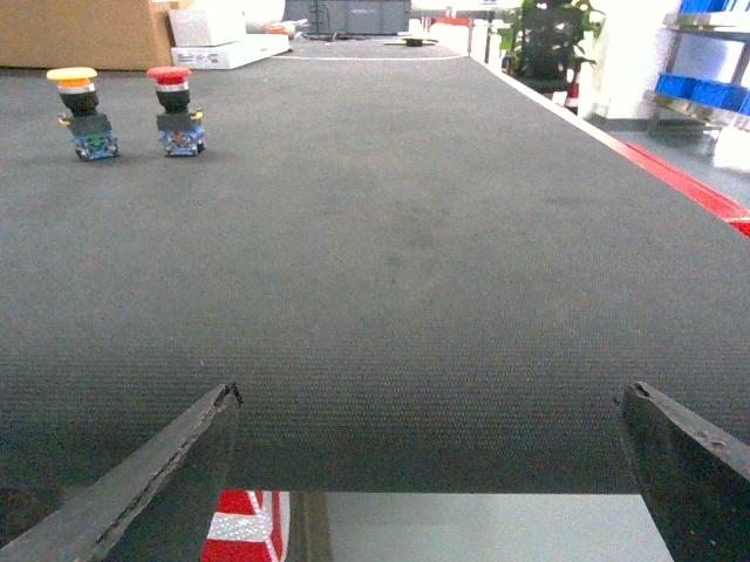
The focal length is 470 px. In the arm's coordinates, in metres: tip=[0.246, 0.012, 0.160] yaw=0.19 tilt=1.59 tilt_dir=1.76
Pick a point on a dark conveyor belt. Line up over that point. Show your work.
Dark conveyor belt: at (430, 278)
Spot straight below the gripper: (415, 557)
Gap right in the image ≈ 0.014 m
Gap up in the image ≈ 0.157 m
Image right, in the arm's axes = (cos(yaw), sin(yaw)) = (cos(0.19), sin(0.19)) = (0.982, 0.189)
Image up, in the arm's axes = (-sin(yaw), cos(yaw)) = (-0.189, 0.982)
Move = gap right * image right + gap up * image up = 0.014 * (0.982, 0.189) + 0.157 * (-0.189, 0.982) = (-0.016, 0.157) m
Target = tip + move = (0.246, 0.012) + (-0.016, 0.157) = (0.230, 0.169) m
Length of the move = sqrt((-0.016)^2 + 0.157^2) = 0.158 m
Lined up already (within 0.02 m)? 0.158 >= 0.02, so no
